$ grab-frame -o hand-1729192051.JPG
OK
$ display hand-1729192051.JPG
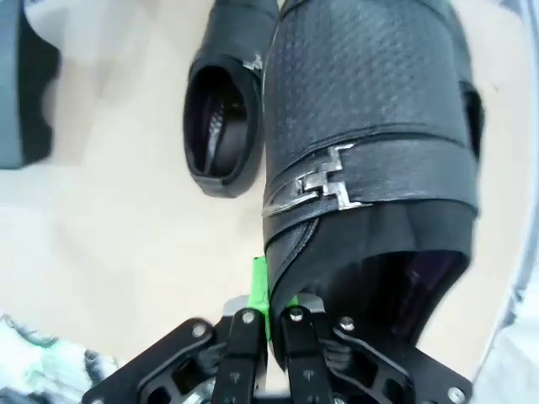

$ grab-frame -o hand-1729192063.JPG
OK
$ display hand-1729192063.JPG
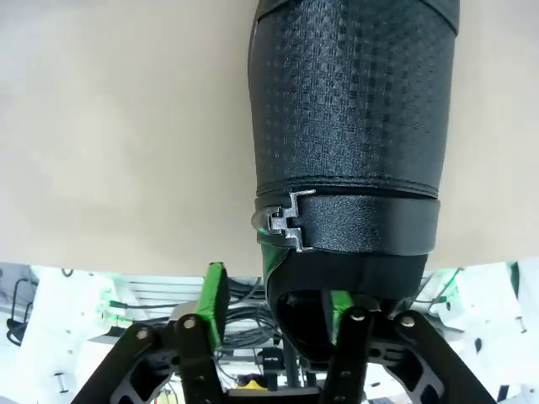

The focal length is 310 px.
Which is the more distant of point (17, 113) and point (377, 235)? point (17, 113)
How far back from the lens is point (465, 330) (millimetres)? 489
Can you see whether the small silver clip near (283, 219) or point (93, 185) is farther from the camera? point (93, 185)
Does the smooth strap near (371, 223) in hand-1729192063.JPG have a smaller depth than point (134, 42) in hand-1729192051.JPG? Yes
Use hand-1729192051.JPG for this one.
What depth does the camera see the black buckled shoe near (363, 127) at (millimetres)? 101
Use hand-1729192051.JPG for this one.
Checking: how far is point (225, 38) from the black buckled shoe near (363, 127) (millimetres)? 212
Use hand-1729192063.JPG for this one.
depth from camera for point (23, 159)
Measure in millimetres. 171
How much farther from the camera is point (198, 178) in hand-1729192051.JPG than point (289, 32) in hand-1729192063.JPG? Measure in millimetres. 149
